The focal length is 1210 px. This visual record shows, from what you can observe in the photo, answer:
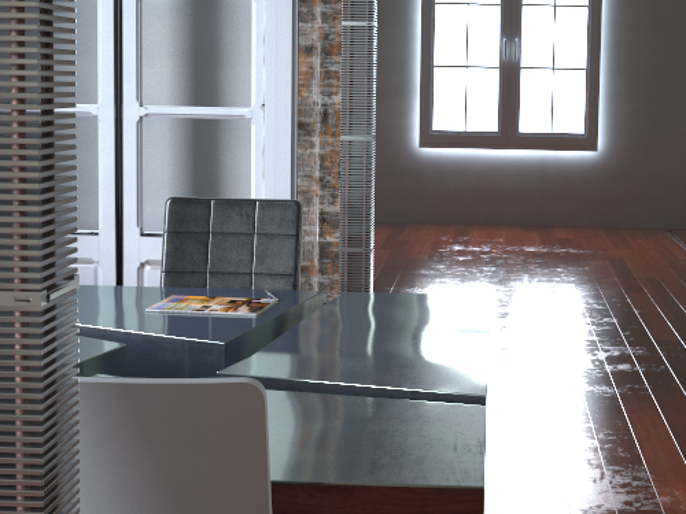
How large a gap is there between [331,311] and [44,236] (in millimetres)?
2180

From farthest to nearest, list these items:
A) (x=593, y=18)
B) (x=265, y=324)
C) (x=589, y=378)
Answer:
(x=593, y=18)
(x=589, y=378)
(x=265, y=324)

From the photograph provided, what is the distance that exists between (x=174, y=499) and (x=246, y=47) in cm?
322

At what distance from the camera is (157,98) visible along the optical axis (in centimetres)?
472

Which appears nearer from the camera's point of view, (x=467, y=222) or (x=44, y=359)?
(x=44, y=359)

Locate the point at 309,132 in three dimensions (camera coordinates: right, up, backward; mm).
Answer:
(-117, 441, -4300)

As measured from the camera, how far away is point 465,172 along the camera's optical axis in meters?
10.8

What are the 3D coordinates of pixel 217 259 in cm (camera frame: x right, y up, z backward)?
(-38, -1, -380)

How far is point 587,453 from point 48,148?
337cm

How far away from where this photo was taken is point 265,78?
429 centimetres

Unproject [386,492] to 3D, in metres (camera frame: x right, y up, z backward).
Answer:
(0.07, -0.37, -1.96)

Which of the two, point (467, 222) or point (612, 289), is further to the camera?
point (467, 222)

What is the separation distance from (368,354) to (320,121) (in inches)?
63.3

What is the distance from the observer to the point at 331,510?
6.47ft

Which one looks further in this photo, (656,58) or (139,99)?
(656,58)

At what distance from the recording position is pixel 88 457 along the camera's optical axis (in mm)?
1616

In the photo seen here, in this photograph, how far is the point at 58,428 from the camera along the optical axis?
1244 mm

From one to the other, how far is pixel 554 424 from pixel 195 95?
1.86 meters

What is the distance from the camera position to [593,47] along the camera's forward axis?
34.0 feet

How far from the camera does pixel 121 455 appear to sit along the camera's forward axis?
1610 millimetres

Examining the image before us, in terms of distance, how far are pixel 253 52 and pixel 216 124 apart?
0.49 m

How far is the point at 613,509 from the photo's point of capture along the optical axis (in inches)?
146

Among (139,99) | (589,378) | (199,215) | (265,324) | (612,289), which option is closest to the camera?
(265,324)
